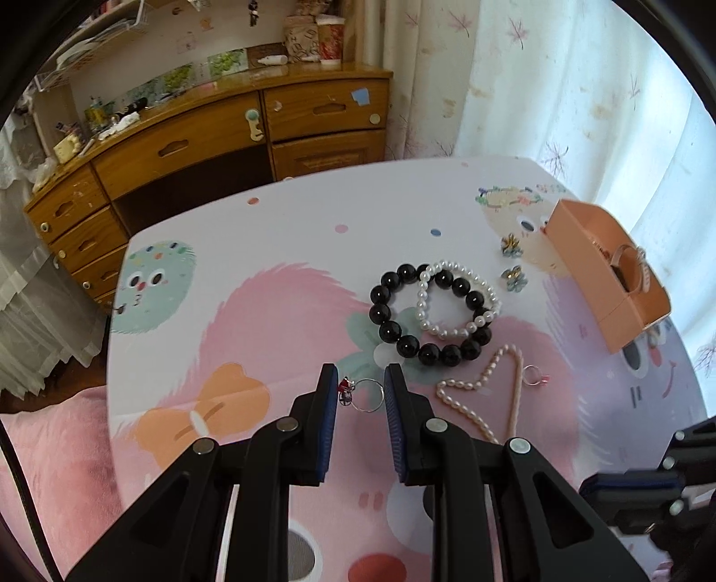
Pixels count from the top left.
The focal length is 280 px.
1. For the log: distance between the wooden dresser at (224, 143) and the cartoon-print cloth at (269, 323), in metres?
0.617 metres
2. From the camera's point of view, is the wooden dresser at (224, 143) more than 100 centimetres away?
no
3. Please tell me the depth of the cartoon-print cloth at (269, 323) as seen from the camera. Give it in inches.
7.7 inches
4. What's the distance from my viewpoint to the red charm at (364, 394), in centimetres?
16.9 centimetres
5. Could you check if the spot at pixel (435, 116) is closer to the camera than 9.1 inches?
no
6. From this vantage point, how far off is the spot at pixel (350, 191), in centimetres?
28.9 centimetres
